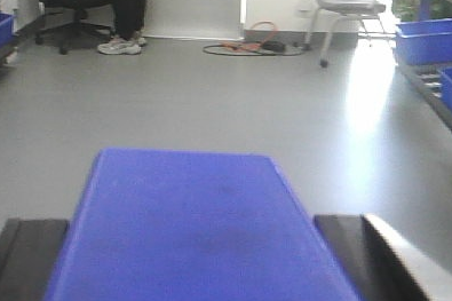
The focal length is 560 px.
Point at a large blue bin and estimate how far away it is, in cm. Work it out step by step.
Pixel: (197, 283)
Opposite edges: (53, 271), (341, 271)
Span in pixels = 341 - 53 = 288 px
Physical span: about 4.0 cm
Depth = focal length * physical span / span in pixels = 560 * 4.0 / 288 = 7.8 cm
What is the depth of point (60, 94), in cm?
320.0
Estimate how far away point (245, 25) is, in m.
4.21
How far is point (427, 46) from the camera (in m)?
2.98
